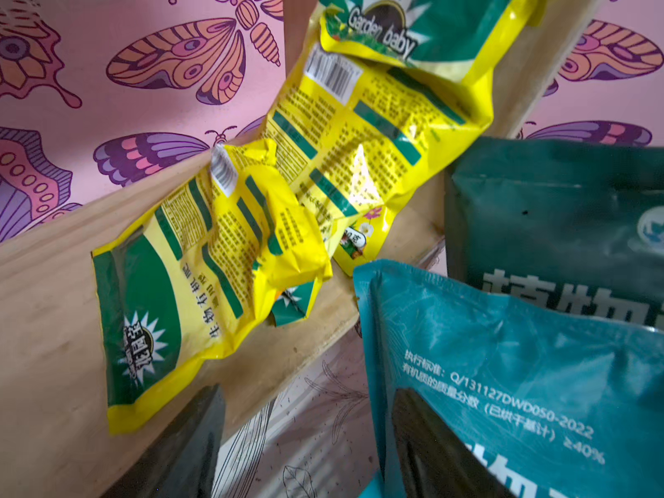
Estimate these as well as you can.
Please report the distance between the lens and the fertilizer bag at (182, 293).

about 14.8 centimeters

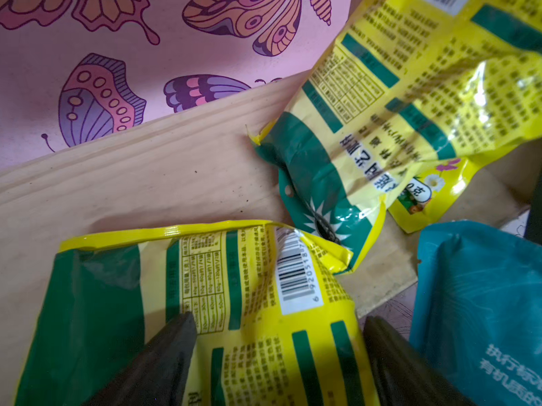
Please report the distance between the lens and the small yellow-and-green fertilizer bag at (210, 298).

about 9.9 centimeters

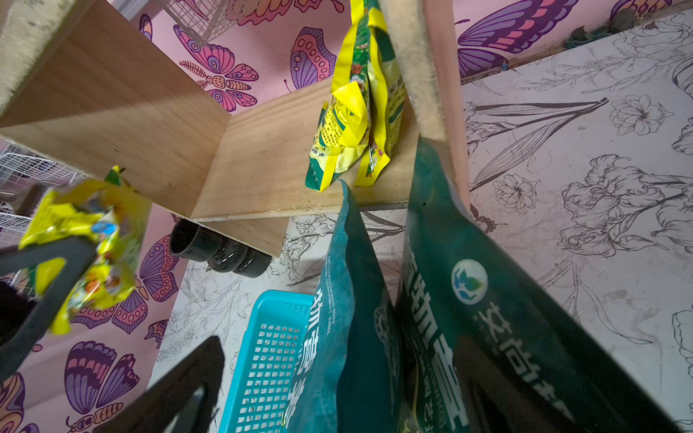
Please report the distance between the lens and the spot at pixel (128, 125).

about 32.1 centimeters

